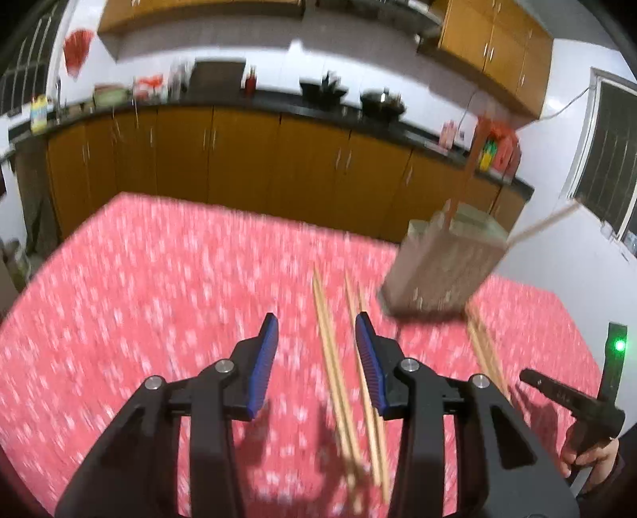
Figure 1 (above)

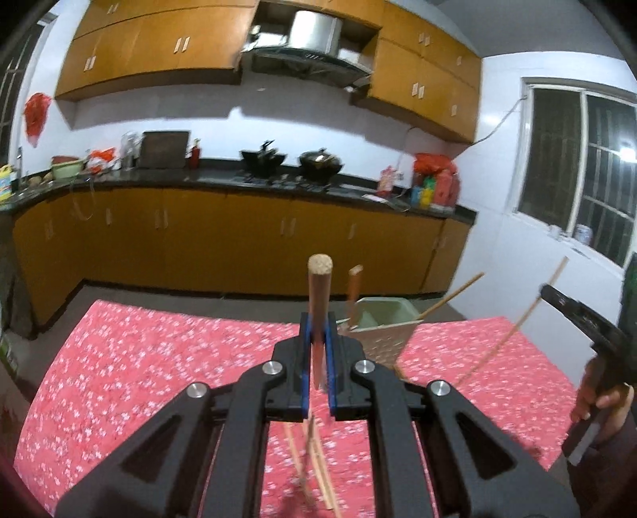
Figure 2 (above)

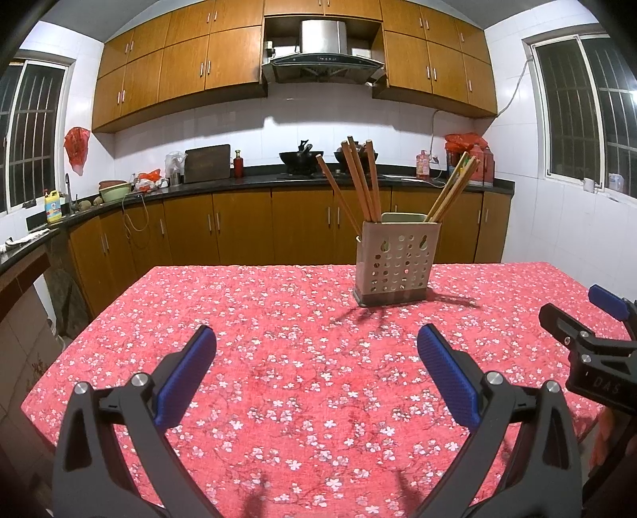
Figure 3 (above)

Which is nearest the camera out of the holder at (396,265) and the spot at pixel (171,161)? The holder at (396,265) is closest.
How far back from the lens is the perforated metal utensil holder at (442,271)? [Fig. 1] Roughly 243 mm from the viewpoint.
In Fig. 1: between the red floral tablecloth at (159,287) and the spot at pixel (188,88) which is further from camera Farther: the spot at pixel (188,88)
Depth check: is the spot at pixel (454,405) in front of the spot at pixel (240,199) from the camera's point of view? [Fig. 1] yes
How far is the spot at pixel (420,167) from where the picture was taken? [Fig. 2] It's 1947 mm away.
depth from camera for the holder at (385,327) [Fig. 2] It's about 309 mm away.
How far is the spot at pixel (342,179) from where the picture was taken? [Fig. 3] Estimated at 1454 mm.
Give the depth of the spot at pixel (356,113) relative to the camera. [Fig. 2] Looks like 1753 mm.
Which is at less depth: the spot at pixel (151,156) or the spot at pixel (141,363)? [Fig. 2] Looks like the spot at pixel (141,363).
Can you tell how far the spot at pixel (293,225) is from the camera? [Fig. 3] I'd say 1511 mm.
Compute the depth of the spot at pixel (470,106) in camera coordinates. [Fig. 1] Close to 1472 mm.
